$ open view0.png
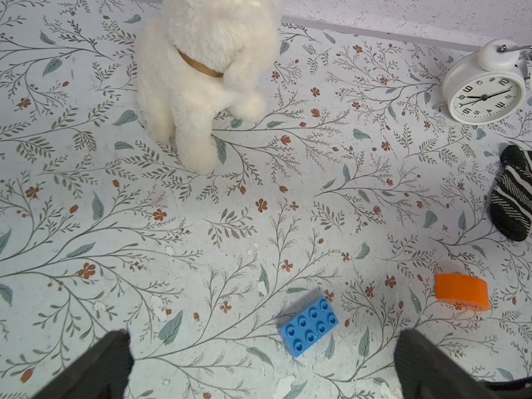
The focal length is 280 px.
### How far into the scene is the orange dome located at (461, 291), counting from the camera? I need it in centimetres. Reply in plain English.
Roughly 36.7 cm from the viewpoint.

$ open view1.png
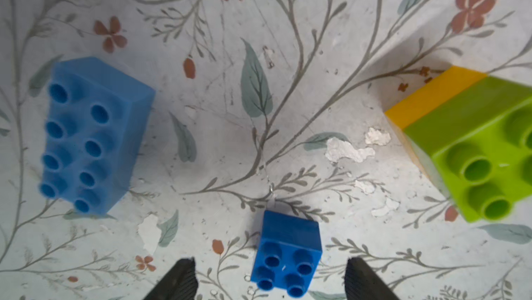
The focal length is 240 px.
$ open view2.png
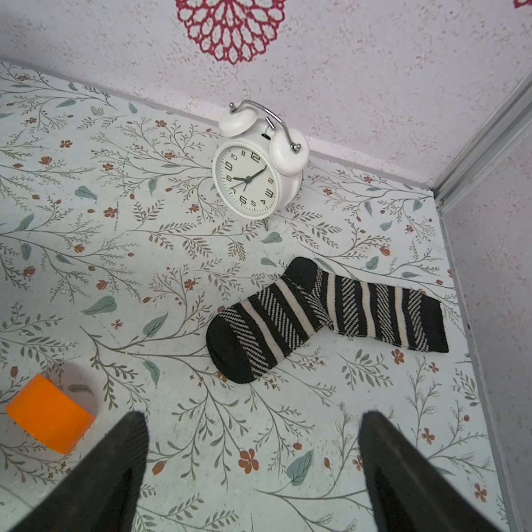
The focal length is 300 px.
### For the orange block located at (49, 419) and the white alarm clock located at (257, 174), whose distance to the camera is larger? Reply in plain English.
I think the white alarm clock.

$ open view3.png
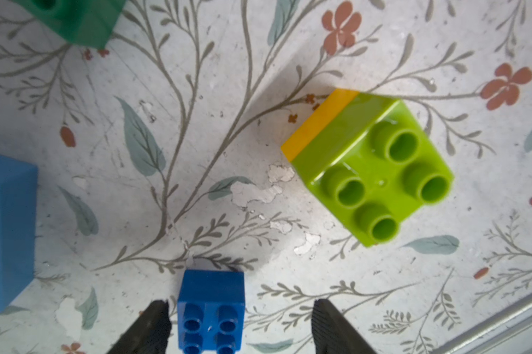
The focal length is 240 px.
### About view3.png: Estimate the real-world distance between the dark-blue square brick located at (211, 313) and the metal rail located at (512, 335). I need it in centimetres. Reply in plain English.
My estimate is 17.8 cm.

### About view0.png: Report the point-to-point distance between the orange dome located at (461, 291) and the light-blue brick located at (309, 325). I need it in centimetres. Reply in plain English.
21.3 cm or so.

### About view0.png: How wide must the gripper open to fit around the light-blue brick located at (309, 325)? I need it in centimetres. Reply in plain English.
My estimate is 3.4 cm.

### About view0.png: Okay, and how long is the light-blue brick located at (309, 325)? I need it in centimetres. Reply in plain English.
I'd put the light-blue brick located at (309, 325) at 6.5 cm.

